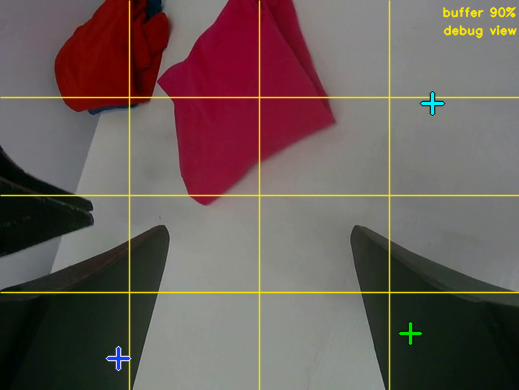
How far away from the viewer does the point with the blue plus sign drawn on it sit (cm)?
~10.0 cm

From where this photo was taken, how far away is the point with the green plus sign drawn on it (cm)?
~9.2 cm

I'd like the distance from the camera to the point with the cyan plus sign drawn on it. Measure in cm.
~29.7 cm

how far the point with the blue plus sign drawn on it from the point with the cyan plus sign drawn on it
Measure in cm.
~31.9 cm

